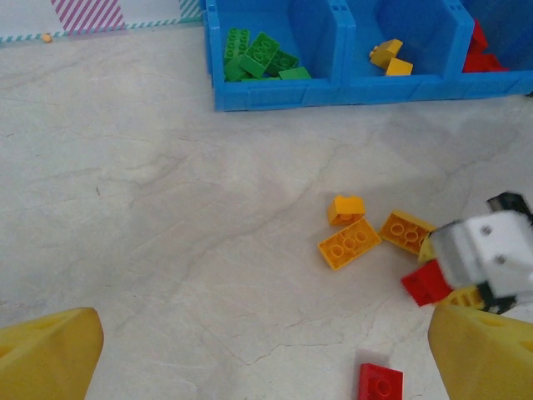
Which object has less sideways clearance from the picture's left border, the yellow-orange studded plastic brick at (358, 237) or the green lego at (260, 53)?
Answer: The green lego.
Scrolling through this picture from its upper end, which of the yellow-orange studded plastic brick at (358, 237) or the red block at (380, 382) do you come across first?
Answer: The yellow-orange studded plastic brick.
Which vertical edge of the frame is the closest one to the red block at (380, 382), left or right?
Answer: Right.
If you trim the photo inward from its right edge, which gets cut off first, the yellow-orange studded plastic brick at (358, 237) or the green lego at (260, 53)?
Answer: The yellow-orange studded plastic brick.
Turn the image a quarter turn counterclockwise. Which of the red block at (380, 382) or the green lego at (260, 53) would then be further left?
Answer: The green lego.
